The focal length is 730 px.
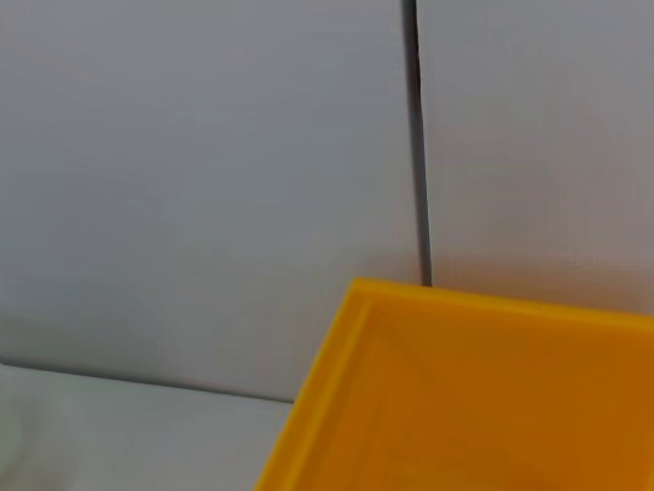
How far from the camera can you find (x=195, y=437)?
1.329 ft

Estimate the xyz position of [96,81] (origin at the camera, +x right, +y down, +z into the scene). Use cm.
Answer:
(-9.7, -6.9, 30.9)

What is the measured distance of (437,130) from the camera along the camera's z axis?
0.28 meters

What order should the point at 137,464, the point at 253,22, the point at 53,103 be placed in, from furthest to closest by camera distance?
1. the point at 137,464
2. the point at 53,103
3. the point at 253,22

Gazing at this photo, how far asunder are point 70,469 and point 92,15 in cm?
24.5

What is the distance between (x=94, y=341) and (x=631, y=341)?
0.30 metres

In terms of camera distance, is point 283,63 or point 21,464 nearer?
point 283,63

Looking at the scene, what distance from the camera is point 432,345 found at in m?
0.32

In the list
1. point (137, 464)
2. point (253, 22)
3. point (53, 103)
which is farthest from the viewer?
point (137, 464)

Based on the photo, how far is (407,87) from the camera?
0.901ft

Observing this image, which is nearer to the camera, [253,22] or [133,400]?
[253,22]

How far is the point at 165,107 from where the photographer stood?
1.011 feet

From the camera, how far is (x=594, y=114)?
0.26m

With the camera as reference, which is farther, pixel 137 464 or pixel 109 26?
pixel 137 464

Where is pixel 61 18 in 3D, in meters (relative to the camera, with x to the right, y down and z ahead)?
(-0.106, -0.090, 0.295)

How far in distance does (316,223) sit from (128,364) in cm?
18.1

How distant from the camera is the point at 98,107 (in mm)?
318

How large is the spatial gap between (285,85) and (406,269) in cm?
10.1

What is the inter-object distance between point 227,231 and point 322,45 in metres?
0.11

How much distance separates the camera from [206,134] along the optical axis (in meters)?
0.31

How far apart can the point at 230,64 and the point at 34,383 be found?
27.2cm

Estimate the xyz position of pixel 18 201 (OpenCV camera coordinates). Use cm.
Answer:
(-15.5, -2.2, 37.0)

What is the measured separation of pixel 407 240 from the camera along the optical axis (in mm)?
321
